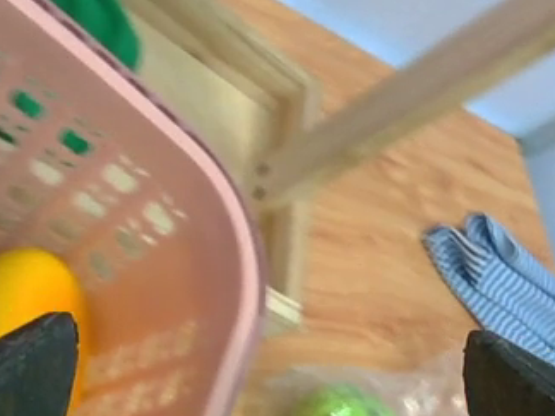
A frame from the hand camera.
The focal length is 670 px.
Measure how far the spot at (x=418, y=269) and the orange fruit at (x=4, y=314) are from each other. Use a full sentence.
The real-world distance between the spot at (x=418, y=269) and the orange fruit at (x=4, y=314) is approximately 48.3 cm.

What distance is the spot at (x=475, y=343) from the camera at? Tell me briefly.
The depth of the spot at (x=475, y=343) is 13.6 cm.

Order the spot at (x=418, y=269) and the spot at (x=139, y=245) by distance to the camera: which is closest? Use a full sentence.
Of the spot at (x=418, y=269) and the spot at (x=139, y=245), the lower depth value goes to the spot at (x=139, y=245).

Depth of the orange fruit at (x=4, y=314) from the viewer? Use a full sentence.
The distance from the camera to the orange fruit at (x=4, y=314) is 25.6 cm.

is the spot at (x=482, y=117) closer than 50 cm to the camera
No

